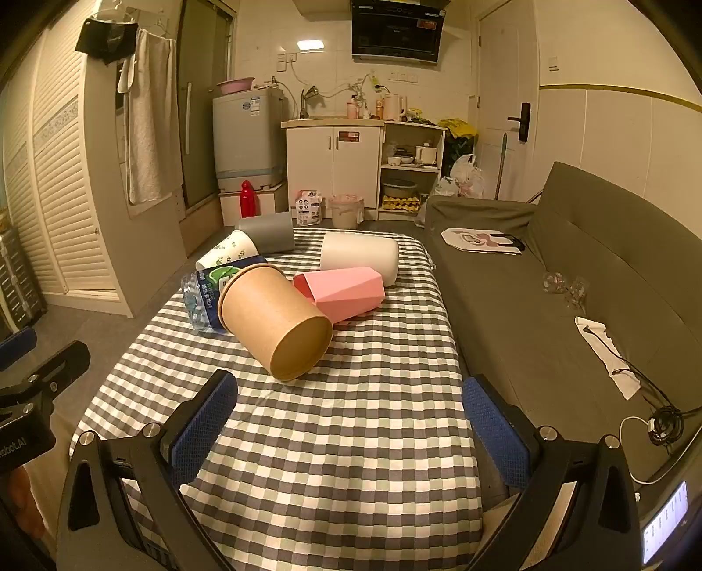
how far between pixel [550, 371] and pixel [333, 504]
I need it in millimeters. 588 mm.
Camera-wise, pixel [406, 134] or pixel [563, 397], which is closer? Pixel [563, 397].
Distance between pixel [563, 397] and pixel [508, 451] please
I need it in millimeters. 580 mm.
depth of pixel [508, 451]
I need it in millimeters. 64 mm.
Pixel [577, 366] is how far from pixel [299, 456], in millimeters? 688 mm.
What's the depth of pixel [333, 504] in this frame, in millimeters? 150 mm.
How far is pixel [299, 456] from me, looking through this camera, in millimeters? 183 mm.
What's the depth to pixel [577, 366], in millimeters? 490 mm.
